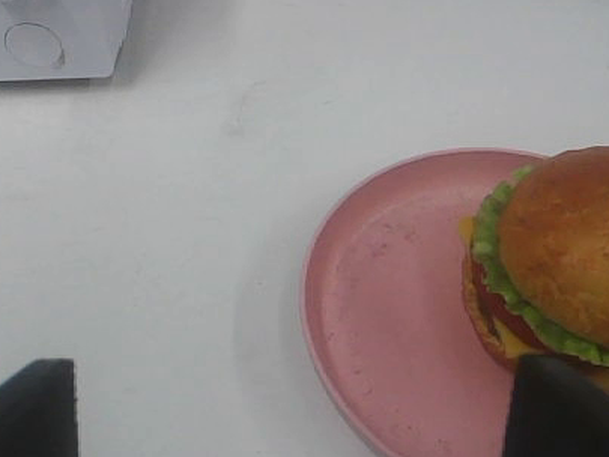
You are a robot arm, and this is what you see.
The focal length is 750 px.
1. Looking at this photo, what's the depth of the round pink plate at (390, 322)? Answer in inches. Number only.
15.5
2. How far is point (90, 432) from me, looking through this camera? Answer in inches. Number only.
14.6
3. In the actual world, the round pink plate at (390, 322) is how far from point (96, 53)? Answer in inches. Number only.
10.6
